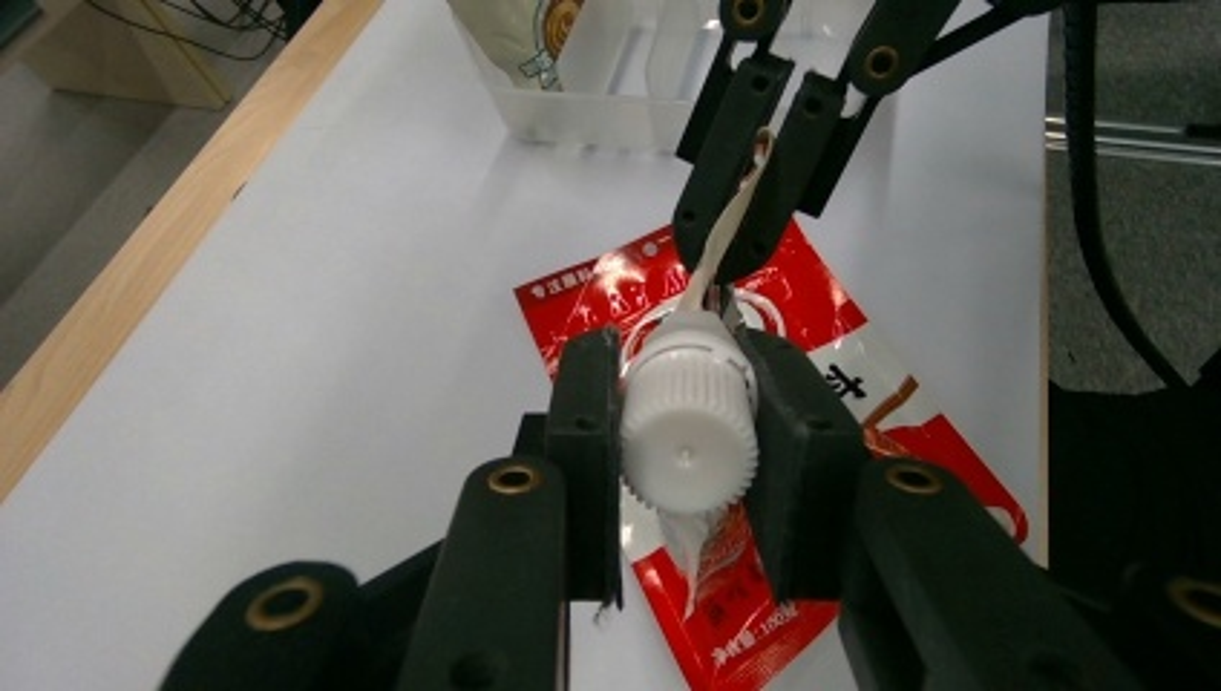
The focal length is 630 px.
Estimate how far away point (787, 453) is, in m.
0.076
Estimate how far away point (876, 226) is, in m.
0.339
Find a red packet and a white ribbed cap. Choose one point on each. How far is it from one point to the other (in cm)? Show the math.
Red packet: pixel (738, 634), depth ≈ 23.5 cm
White ribbed cap: pixel (689, 407), depth ≈ 8.3 cm
Gap in the image plane ≈ 10.9 cm
Depth gap = 23.5 - 8.3 = 15.2 cm
Distance = √(gap in the image plane² + depth gap²) = √(10.9² + 15.2²) = 18.7 cm
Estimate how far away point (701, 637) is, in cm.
23.8
